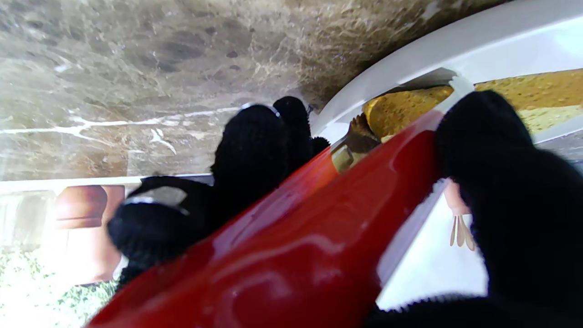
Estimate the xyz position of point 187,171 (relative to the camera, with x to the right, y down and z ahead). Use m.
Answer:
(-0.150, 0.013, 0.385)

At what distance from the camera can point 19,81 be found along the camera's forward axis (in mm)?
150

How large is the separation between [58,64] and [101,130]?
95mm

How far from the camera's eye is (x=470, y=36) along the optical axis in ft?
0.362

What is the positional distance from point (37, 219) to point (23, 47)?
1.497 feet

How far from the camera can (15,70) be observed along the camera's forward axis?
141mm

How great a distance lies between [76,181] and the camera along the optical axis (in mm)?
391

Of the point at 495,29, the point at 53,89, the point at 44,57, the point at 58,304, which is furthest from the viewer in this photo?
the point at 58,304

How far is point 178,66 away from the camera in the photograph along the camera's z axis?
151 millimetres

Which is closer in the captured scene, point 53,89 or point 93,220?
point 53,89

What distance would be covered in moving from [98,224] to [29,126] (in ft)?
1.011

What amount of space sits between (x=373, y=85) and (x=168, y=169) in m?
0.319

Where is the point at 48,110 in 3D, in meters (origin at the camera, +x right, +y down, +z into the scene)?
(-0.177, -0.040, 0.184)

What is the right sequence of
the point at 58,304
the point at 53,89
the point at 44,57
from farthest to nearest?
the point at 58,304, the point at 53,89, the point at 44,57

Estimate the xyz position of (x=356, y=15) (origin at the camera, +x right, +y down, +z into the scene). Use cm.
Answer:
(3.7, -7.5, 12.6)

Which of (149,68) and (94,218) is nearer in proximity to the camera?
(149,68)

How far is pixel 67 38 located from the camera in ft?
0.405

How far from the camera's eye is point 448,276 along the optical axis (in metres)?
0.556

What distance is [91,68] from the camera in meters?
0.146

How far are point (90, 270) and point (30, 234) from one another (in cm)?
12.2

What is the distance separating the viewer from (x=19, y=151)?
252mm

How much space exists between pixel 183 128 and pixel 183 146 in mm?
47

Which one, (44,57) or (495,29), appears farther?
(44,57)
